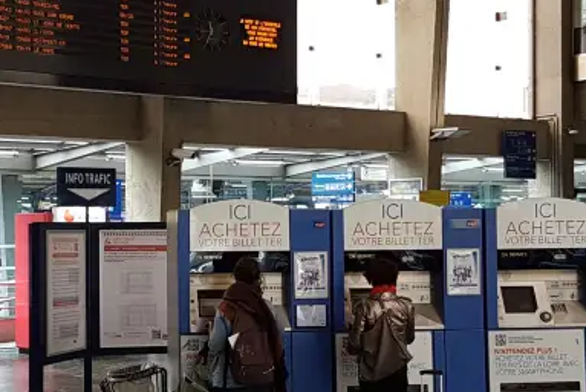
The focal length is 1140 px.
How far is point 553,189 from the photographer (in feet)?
62.4

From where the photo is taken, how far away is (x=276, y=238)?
687cm

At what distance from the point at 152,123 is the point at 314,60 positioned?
3.29m

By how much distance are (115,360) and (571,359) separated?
274 inches

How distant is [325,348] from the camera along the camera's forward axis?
6.88 meters

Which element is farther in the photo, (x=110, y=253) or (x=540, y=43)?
(x=540, y=43)

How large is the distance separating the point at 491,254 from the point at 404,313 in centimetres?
102

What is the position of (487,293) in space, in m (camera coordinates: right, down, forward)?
(1.17, 0.59, 7.07)

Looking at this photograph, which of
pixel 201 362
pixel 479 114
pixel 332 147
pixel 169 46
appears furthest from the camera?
pixel 479 114

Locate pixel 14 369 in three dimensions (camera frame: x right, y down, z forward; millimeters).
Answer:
(-3019, 1886, 12212)

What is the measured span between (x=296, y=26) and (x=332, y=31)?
129 inches

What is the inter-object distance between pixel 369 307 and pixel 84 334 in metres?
4.22

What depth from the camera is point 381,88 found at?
16.8 m

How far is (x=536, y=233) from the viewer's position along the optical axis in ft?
23.5

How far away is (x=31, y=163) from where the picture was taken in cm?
1712

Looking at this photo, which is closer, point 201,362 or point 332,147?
point 201,362

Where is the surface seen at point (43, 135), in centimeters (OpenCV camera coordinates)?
(-285, -69, 1291)

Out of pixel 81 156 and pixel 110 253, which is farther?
pixel 81 156

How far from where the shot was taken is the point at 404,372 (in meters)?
6.38

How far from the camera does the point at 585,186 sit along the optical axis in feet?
65.4

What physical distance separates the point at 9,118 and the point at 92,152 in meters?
2.62

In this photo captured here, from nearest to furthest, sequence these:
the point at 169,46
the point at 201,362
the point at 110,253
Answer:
the point at 201,362 → the point at 110,253 → the point at 169,46

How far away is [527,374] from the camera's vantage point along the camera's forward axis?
7065mm
